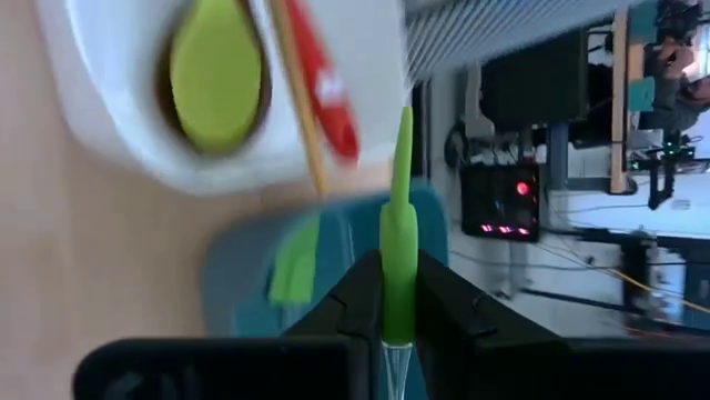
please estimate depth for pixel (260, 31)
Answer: about 0.17 metres
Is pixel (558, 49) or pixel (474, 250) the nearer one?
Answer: pixel (558, 49)
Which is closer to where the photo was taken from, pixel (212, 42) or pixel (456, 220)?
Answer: pixel (212, 42)
